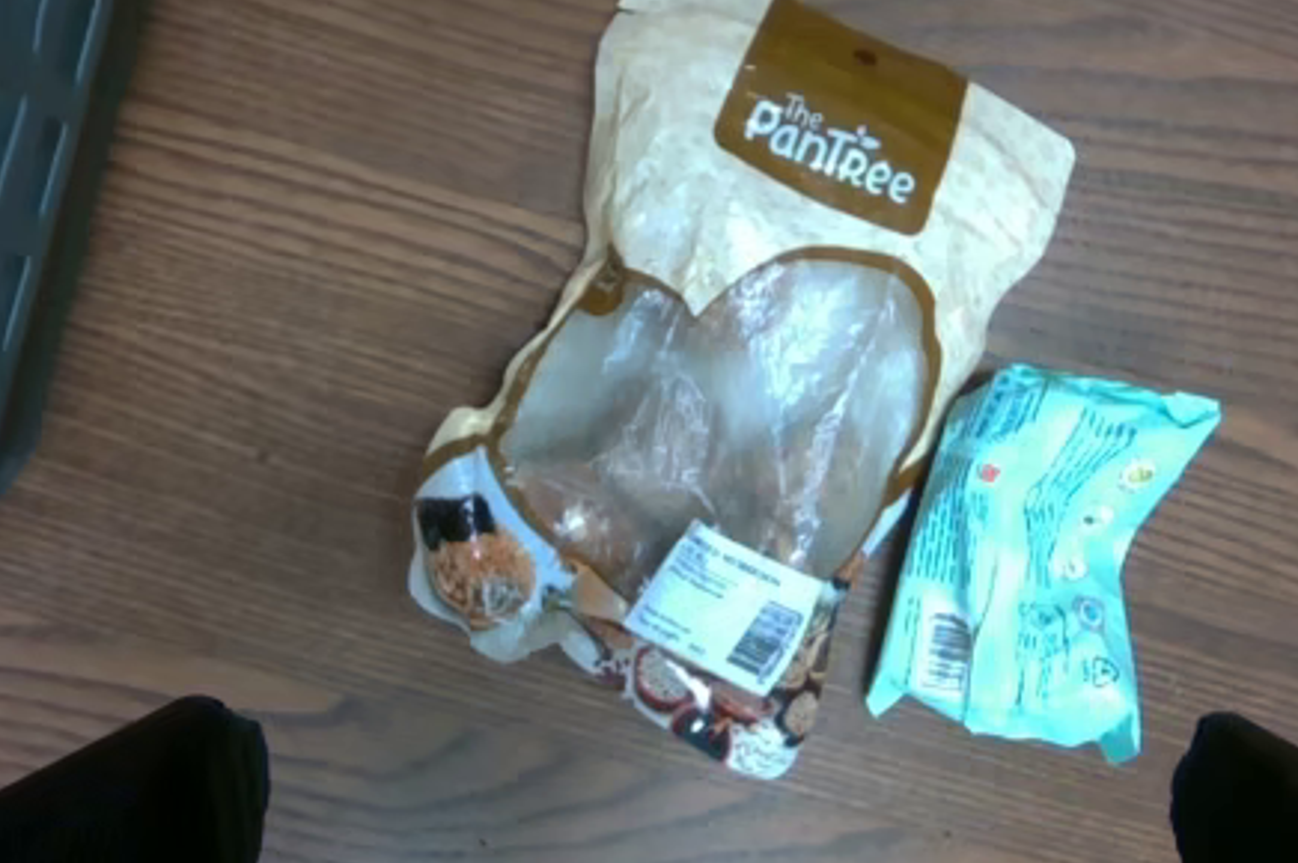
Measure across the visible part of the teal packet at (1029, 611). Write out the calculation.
Real span ≈ 11.1 cm
Edges: (999, 736), (1086, 380)
Apparent span = √((1086 - 999)² + (736 - 380)²) = 366 px
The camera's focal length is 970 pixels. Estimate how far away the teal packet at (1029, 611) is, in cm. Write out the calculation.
Distance from the camera = focal length · real span / apparent span = 970 · 11.1 / 366 = 29.4 cm
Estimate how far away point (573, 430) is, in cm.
27.7
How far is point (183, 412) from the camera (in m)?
0.297
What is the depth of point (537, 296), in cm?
30.7
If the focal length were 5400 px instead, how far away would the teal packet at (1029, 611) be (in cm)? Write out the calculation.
Distance from the camera = focal length · real span / apparent span = 5400 · 11.1 / 366 = 163.8 cm
